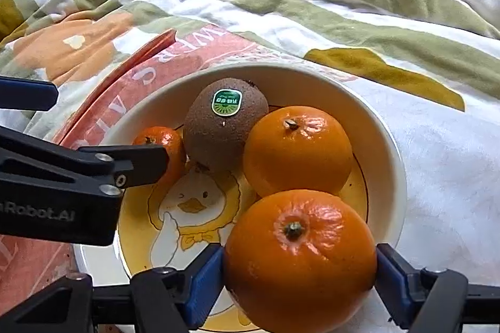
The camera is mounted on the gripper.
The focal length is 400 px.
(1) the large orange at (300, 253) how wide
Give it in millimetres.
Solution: Something like 51 millimetres.
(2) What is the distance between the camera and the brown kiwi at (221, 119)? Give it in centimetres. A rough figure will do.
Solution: 24 centimetres.
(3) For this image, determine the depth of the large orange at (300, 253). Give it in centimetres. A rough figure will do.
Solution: The large orange at (300, 253) sits about 12 centimetres away.
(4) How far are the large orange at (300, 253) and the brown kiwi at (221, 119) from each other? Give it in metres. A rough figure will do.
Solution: About 0.14 metres, straight-line.
